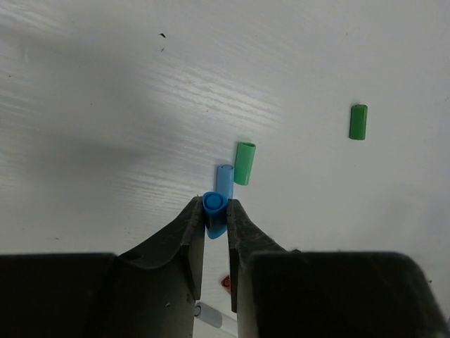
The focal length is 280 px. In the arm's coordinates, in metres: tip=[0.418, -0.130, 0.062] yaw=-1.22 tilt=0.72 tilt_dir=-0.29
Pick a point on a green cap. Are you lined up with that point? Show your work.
Green cap: at (246, 149)
Going straight down, the gripper lands at: (186, 176)
Offset right in the image ≈ 0.042 m
Offset up in the image ≈ 0.016 m
Image right, in the arm's axes = (cos(yaw), sin(yaw)) = (cos(-1.22), sin(-1.22)) = (0.344, -0.939)
Image up, in the arm's axes = (-sin(yaw), cos(yaw)) = (0.939, 0.344)
Move = offset right · image right + offset up · image up = 0.042 · (0.344, -0.939) + 0.016 · (0.939, 0.344) = (0.029, -0.034) m
Target = tip + move = (0.418, -0.130) + (0.029, -0.034) = (0.447, -0.164) m
Distance to move = √(0.029² + (-0.034)²) = 0.045 m
Lined up (within 0.02 m)? 0.045 ≥ 0.02, so no
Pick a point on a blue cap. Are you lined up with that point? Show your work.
Blue cap: at (214, 202)
Going straight down, the gripper lands at: (186, 176)
Offset right in the image ≈ -0.007 m (measured parallel to the ground, though from here the point appears right of the landing spot)
Offset up in the image ≈ 0.007 m (measured parallel to the ground, though from here the point appears below the landing spot)
Image right, in the arm's axes = (cos(yaw), sin(yaw)) = (cos(-1.22), sin(-1.22)) = (0.344, -0.939)
Image up, in the arm's axes = (-sin(yaw), cos(yaw)) = (0.939, 0.344)
Move = offset right · image right + offset up · image up = -0.007 · (0.344, -0.939) + 0.007 · (0.939, 0.344) = (0.004, 0.009) m
Target = tip + move = (0.418, -0.130) + (0.004, 0.009) = (0.422, -0.121) m
Distance to move = √(0.004² + 0.009²) = 0.010 m
Lined up (within 0.02 m)? 0.010 < 0.02, so yes
